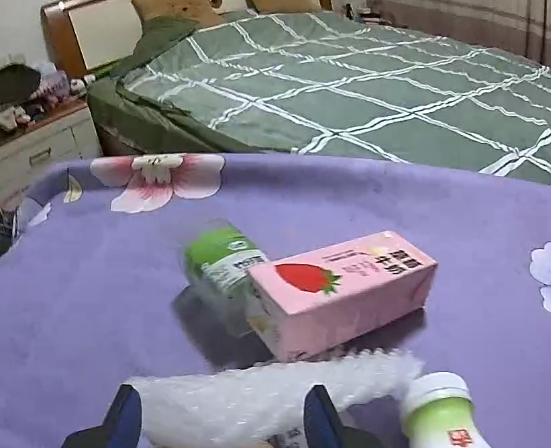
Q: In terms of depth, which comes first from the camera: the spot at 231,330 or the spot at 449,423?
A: The spot at 449,423.
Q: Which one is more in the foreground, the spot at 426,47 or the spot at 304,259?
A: The spot at 304,259.
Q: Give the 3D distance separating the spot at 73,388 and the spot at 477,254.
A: 330 millimeters.
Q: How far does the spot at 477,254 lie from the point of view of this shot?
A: 320 millimeters.
